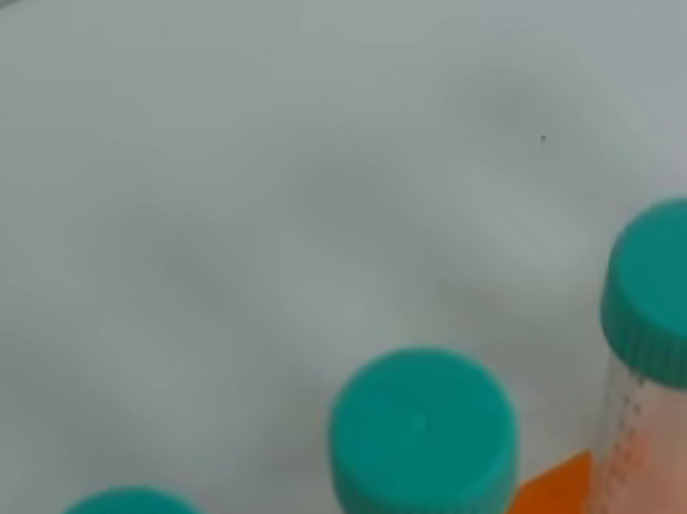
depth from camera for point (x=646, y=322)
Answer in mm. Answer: 178 mm
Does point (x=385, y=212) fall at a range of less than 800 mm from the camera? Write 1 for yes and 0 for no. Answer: 1
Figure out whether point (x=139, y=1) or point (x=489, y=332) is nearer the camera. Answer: Point (x=489, y=332)
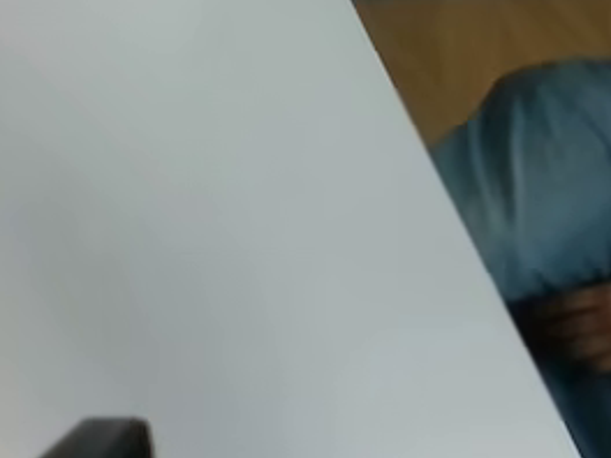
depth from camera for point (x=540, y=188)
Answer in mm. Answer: 1264 mm
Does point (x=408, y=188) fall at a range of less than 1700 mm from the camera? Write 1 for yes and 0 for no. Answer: 1
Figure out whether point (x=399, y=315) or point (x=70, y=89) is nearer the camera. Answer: Point (x=70, y=89)
